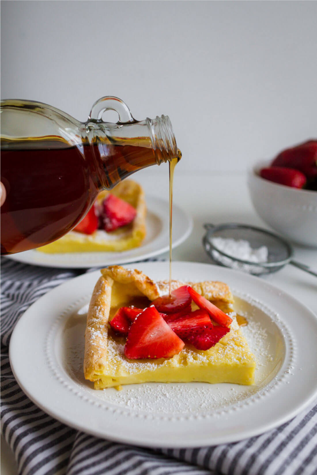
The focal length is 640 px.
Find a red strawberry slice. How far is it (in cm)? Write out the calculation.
Position in the image: (151, 337)
Opposite edges: (128, 330), (183, 346)
Size in pixels = √((183 − 128)² + (346 − 330)²) = 57 px
Physical size ≈ 3.6 cm
Distance = focal length × physical size ÷ size in pixels = 640 × 3.6 ÷ 57 = 40.4 cm
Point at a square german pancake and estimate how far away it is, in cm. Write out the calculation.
Position in the image: (159, 369)
Opposite edges: (88, 319), (254, 359)
Size in pixels = √((254 − 88)² + (359 − 319)²) = 171 px
Physical size ≈ 11.0 cm
Distance = focal length × physical size ÷ size in pixels = 640 × 11.0 ÷ 171 = 41.2 cm
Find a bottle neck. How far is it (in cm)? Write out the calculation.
Position in the image: (127, 147)
Opposite edges: (85, 155), (174, 137)
Size in pixels = √((174 − 85)² + (155 − 137)²) = 91 px
Physical size ≈ 5.6 cm
Distance = focal length × physical size ÷ size in pixels = 640 × 5.6 ÷ 91 = 39.4 cm
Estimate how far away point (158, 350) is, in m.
0.405
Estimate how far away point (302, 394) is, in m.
0.375
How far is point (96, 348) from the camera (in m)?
0.403
